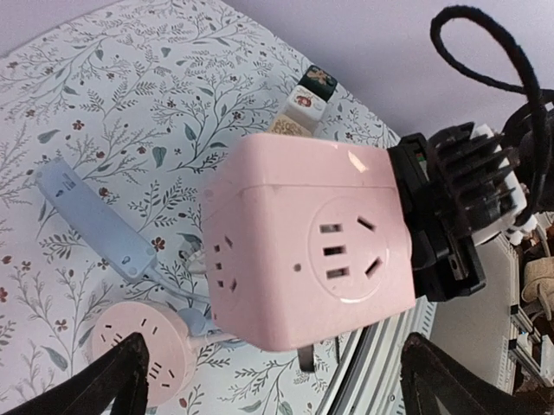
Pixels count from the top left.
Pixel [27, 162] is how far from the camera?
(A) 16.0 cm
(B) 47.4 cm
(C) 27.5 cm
(C) 27.5 cm
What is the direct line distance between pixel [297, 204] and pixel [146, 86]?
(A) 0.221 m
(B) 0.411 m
(B) 0.411 m
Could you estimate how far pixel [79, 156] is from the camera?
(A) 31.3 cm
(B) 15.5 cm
(A) 31.3 cm
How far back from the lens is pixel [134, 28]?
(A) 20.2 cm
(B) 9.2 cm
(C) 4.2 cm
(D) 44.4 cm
(D) 44.4 cm
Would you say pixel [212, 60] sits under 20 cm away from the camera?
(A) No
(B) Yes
(A) No
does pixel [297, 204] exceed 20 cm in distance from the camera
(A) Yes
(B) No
(B) No
